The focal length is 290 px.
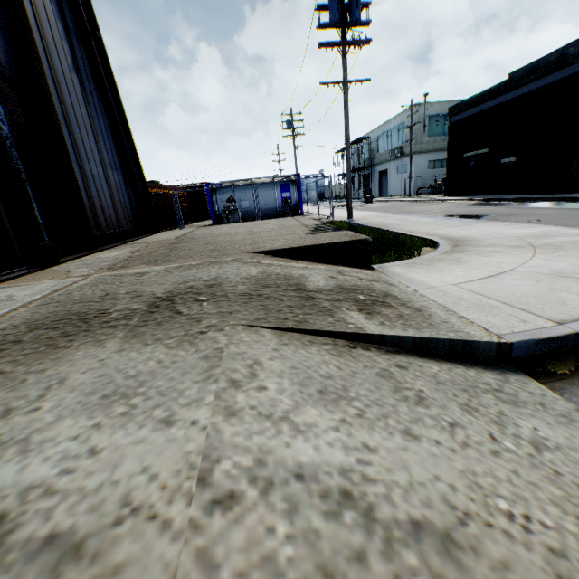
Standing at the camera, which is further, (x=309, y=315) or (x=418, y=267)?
(x=418, y=267)

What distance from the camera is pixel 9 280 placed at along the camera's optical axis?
4.58 meters

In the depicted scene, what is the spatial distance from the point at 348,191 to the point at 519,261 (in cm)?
1079

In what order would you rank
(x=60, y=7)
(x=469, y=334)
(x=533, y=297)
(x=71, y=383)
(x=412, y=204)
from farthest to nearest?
1. (x=412, y=204)
2. (x=60, y=7)
3. (x=533, y=297)
4. (x=469, y=334)
5. (x=71, y=383)

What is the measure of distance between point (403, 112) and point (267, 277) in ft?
135

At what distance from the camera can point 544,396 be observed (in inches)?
76.7

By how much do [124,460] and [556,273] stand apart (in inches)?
196

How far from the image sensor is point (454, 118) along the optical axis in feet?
72.0

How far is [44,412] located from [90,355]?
534 millimetres

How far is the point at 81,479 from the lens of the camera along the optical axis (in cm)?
93

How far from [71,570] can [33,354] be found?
1.67 m

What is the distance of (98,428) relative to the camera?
115 centimetres

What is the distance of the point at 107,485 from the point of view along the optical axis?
90 centimetres

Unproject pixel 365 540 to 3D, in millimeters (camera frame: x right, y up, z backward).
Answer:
(213, -708, -816)

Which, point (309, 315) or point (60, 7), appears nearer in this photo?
point (309, 315)

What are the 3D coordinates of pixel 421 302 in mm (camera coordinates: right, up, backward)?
(1447, -144, -3182)

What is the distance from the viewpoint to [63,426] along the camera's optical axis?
118 centimetres

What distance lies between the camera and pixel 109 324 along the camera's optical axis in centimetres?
226

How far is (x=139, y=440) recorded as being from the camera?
1.06m

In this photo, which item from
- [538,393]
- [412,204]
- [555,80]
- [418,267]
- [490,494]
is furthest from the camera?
[412,204]

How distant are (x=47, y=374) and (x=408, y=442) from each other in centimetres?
190

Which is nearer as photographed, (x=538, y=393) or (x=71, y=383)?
(x=71, y=383)

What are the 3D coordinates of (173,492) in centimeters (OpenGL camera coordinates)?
(-34, -60, -85)
